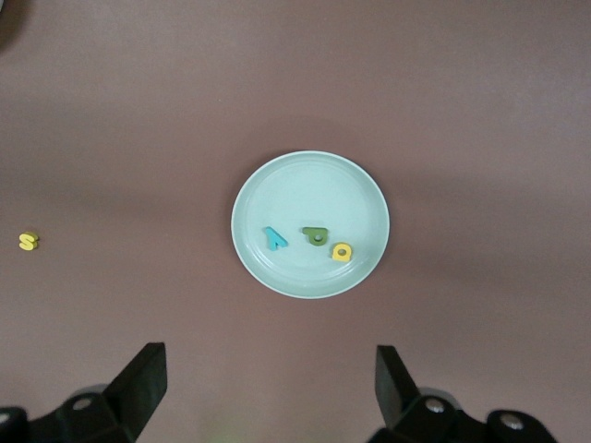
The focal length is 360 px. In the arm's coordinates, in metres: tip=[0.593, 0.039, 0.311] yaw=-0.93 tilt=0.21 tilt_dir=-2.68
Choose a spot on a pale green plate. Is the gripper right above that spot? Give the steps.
Pale green plate: pixel (305, 188)
Spot straight below the gripper: (295, 193)
Error right in the image ≈ 0.013 m
Error up in the image ≈ 0.006 m
Image right, in the arm's axes = (cos(yaw), sin(yaw)) = (cos(-0.93), sin(-0.93)) = (0.598, -0.802)
Image up, in the arm's axes = (-sin(yaw), cos(yaw)) = (0.802, 0.598)
Move = error right × image right + error up × image up = 0.013 × (0.598, -0.802) + 0.006 × (0.802, 0.598) = (0.013, -0.007) m
New position = tip + move = (0.593, 0.039) + (0.013, -0.007) = (0.606, 0.032) m
Length of the move = √(0.013² + (-0.007)²) = 0.015 m
Lined up (within 0.02 m)? 0.015 < 0.02, so yes
